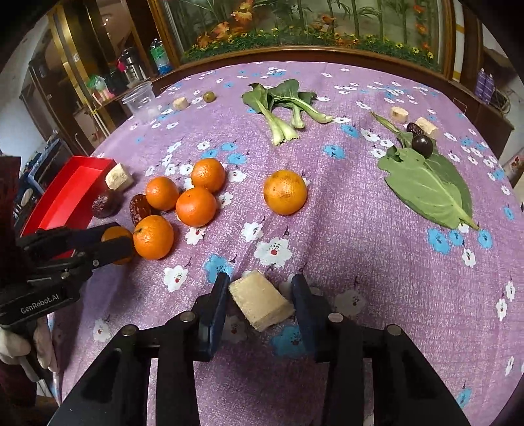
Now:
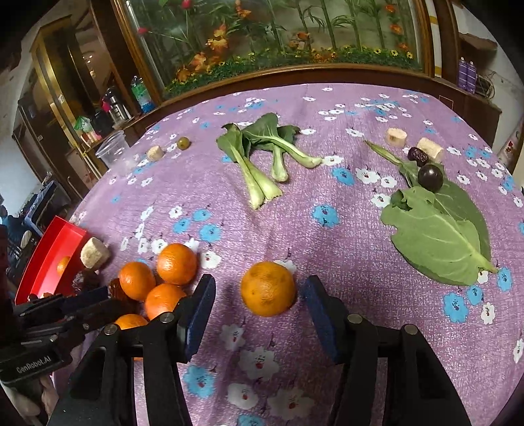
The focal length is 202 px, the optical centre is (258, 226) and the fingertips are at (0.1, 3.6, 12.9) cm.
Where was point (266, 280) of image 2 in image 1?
[285, 179]
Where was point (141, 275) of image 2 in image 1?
[169, 187]
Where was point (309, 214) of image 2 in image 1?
[321, 149]
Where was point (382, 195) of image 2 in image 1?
[380, 150]
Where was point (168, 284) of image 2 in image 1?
[200, 186]
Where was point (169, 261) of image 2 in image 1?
[204, 168]
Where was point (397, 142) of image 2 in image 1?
[399, 118]
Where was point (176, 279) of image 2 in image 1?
[208, 184]
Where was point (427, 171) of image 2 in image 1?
[419, 139]
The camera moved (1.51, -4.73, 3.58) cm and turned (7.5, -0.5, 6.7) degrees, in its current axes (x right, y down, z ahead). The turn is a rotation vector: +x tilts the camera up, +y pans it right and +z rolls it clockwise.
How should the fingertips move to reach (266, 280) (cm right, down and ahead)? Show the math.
In image 1: (285, 179)
Lens distortion: small
Corrected for the turn = (285, 179) rotated by (-7.5, 0.5, -6.7) degrees = (282, 203)
Shift in y = 203 - 280 = -77 px
Pixels from centre = 203 - 226 = -23 px
Depth = (focal length · move down - pixels from centre · move ahead) / shift = (202 · (-4.73) - (-23) · 3.58) / (-77) = (-955.46 - (-82.34)) / (-77) = -873.12 / (-77) = 11.3 cm
Right of the camera = (x - centre x) · depth / focal length = (266 - 258) · 11.3 / 202 = 0.4 cm
Down from the camera = (y - centre y) · depth / focal length = (280 - 226) · 11.3 / 202 = 3.0 cm
Offset = (right, down, depth) - fingertips = (0.4, 3.0, 11.3) - (0.1, 3.6, 12.9) = (0.3, -0.6, -1.6) cm
Between the fingers? yes
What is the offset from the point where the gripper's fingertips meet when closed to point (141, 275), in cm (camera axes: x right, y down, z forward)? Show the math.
In image 1: (169, 187)
Lens distortion: too large to triangulate
Depth ≈ 13.9 cm
Right of the camera ≈ -9.4 cm
Down from the camera ≈ 3.9 cm
Offset = (right, down, depth) - fingertips = (-9.4, 3.9, 13.9) - (0.1, 3.6, 12.9) = (-9.5, 0.3, 1.0) cm
Between the fingers? no
